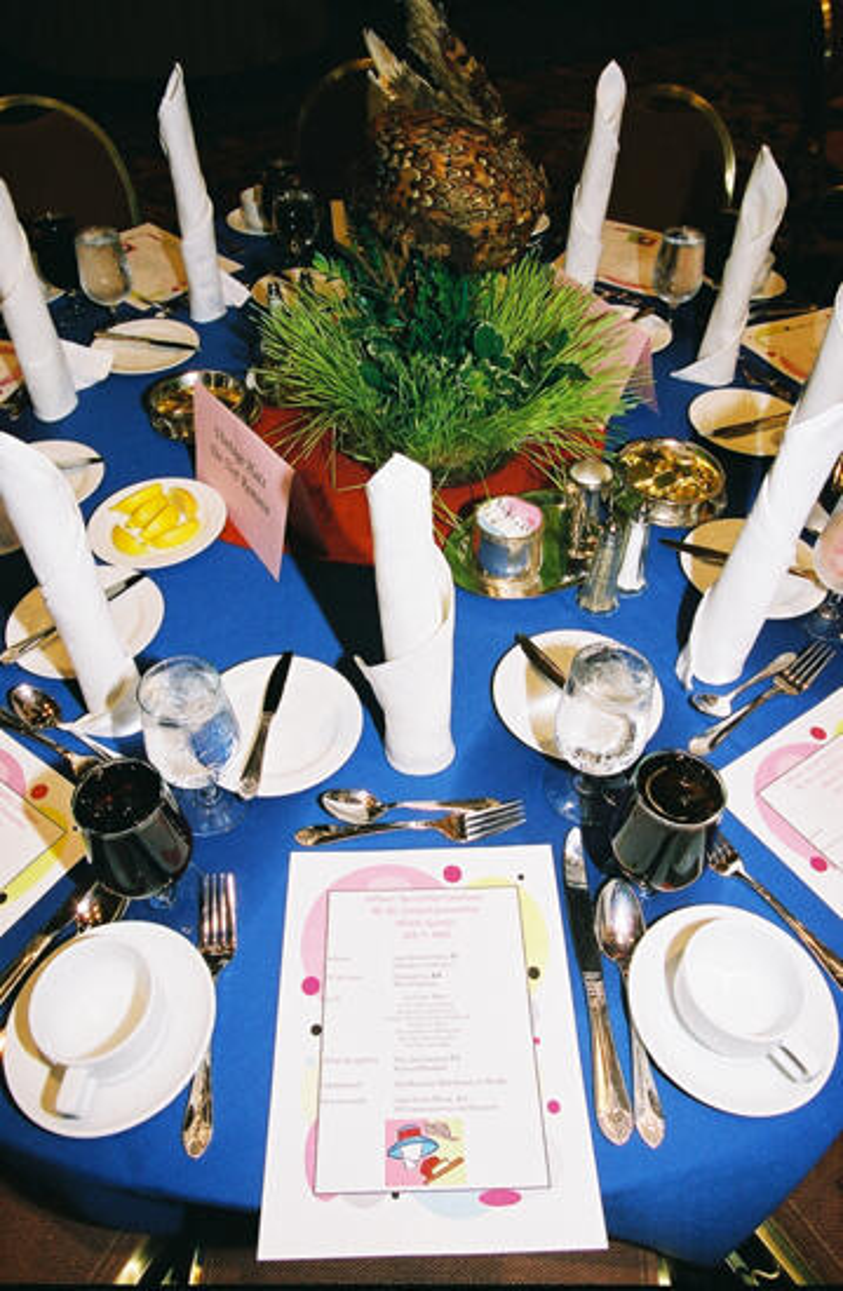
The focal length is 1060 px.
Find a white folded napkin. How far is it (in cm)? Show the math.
Pixel: (412, 620)
Endpoints: (398, 454), (421, 773)
Apparent size = √((421 - 398)² + (773 - 454)²) = 320 px
Real size ≈ 22.0 cm
Depth = focal length × real size / apparent size = 1060 × 22.0 / 320 = 72.9 cm
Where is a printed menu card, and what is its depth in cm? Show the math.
Pixel: (428, 1062)
Endpoints: (423, 850), (433, 1249)
Apparent size = √((433 - 423)² + (1249 - 850)²) = 399 px
Real size ≈ 25.0 cm
Depth = focal length × real size / apparent size = 1060 × 25.0 / 399 = 66.4 cm
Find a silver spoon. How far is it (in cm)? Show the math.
Pixel: (618, 949)
Endpoints: (611, 879), (653, 1146)
Apparent size = √((653 - 611)² + (1146 - 879)²) = 270 px
Real size ≈ 18.4 cm
Depth = focal length × real size / apparent size = 1060 × 18.4 / 270 = 72.2 cm
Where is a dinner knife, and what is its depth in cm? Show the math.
Pixel: (595, 998)
Endpoints: (569, 832), (618, 1144)
Apparent size = √((618 - 569)² + (1144 - 832)²) = 316 px
Real size ≈ 19.6 cm
Depth = focal length × real size / apparent size = 1060 × 19.6 / 316 = 65.7 cm
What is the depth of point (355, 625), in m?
0.93
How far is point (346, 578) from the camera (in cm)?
96.7
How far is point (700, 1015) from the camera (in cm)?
65.0
